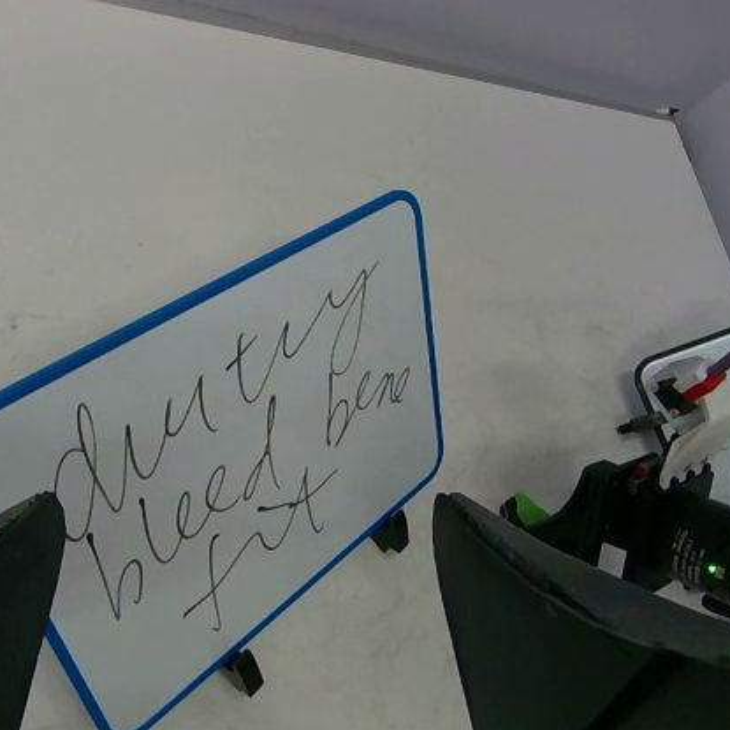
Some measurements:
| the whiteboard at pixel 238,435 offset left or right (inches; positive means right) | -0.6 |
